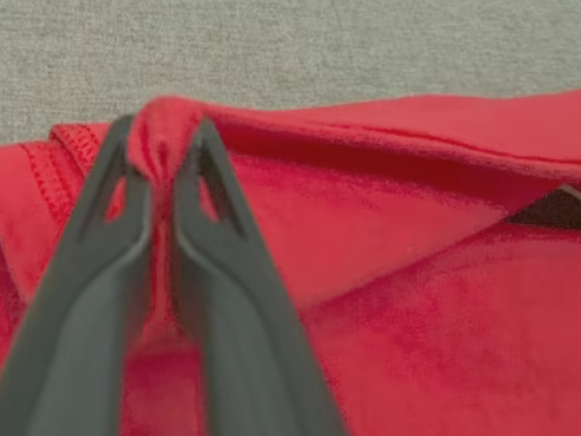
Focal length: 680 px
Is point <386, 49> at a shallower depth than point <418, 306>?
Nope

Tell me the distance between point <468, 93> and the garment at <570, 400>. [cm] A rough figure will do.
9 centimeters

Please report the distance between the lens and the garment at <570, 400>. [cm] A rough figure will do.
19 centimeters

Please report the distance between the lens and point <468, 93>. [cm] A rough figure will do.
23 centimeters

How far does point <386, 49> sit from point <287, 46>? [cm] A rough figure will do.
4 centimeters

